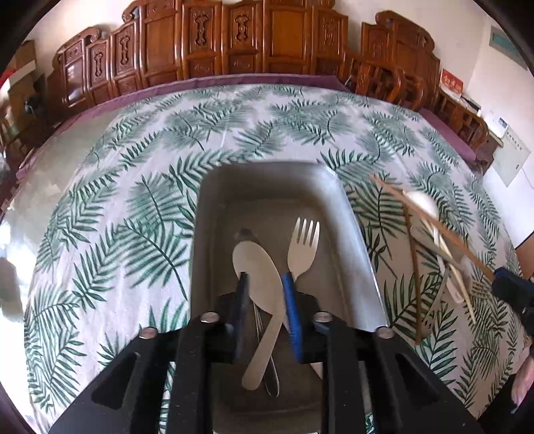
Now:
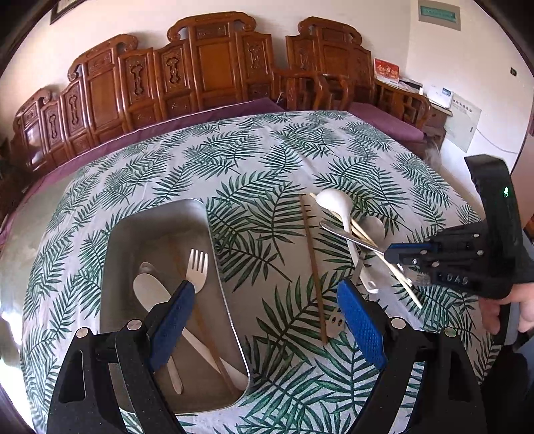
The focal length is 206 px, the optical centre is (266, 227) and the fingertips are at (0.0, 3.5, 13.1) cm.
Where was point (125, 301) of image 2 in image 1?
[207, 271]
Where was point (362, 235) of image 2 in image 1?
[446, 246]
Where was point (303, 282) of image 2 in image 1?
[406, 280]
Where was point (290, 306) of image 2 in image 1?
[395, 304]
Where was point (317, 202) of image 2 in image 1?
[414, 201]
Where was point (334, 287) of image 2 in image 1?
[428, 291]
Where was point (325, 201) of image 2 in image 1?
[421, 203]
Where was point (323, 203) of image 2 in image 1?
[420, 204]
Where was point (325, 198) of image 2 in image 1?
[420, 200]
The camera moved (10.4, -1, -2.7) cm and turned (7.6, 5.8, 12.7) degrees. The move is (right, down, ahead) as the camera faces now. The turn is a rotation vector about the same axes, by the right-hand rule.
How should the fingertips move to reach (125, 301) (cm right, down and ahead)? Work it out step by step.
Same point in image 1: (207, 271)
Lens distortion: too large to triangulate
Depth ≈ 17.3 cm
Right of the camera ≈ -15.2 cm
Down from the camera ≈ 8.0 cm
From the fingertips = (right, down, depth) − fingertips = (-15.2, 8.0, 17.3) − (0.0, 3.5, 13.1) = (-15.2, 4.5, 4.2) cm
Would the fingertips close on that exact spot? no
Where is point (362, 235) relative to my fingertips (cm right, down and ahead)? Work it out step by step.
Same point in image 1: (446, 246)
Lens distortion: too large to triangulate
Depth ≈ 23.4 cm
Right of the camera ≈ 11.9 cm
Down from the camera ≈ 1.0 cm
From the fingertips = (right, down, depth) − fingertips = (11.9, 1.0, 23.4) − (0.0, 3.5, 13.1) = (11.9, -2.5, 10.3) cm
Would the fingertips close on that exact spot? no
